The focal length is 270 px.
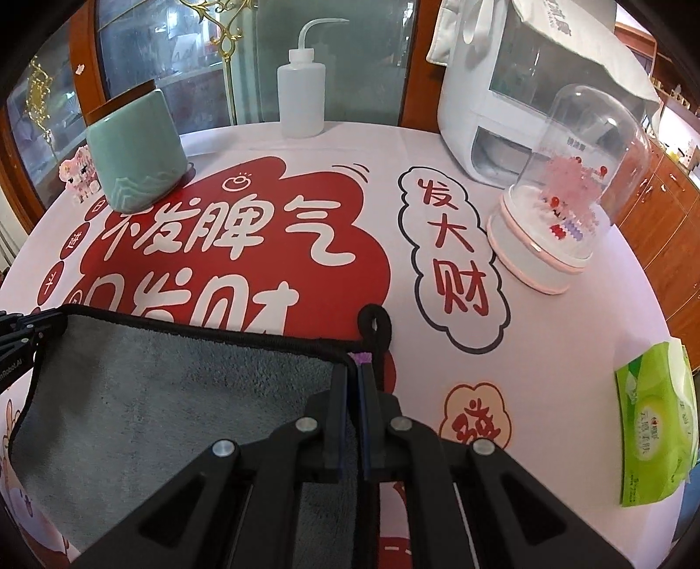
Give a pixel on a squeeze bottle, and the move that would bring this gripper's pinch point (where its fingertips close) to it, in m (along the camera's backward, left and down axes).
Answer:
(303, 96), offset (-0.133, 0.060, -0.295)

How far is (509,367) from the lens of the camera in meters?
0.152

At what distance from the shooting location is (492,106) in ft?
0.589

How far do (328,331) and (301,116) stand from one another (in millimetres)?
293

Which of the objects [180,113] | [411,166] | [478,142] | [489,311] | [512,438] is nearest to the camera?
[512,438]

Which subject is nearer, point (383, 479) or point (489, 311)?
point (383, 479)

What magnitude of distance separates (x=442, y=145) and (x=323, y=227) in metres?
0.258

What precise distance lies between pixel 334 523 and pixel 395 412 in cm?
6.6

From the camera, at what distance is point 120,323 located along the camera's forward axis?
0.143 m

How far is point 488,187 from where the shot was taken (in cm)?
27.2

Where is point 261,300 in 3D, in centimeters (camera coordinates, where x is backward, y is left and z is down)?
(-17.0, 5.9, -0.1)

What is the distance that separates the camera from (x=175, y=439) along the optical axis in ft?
0.351

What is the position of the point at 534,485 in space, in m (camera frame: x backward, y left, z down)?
(-0.044, -0.047, 0.047)

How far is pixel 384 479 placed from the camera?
0.062 metres

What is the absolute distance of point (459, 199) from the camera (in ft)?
0.818

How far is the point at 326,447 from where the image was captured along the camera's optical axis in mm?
68

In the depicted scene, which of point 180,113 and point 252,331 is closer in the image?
point 252,331

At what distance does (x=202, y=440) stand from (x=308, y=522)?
0.067 metres
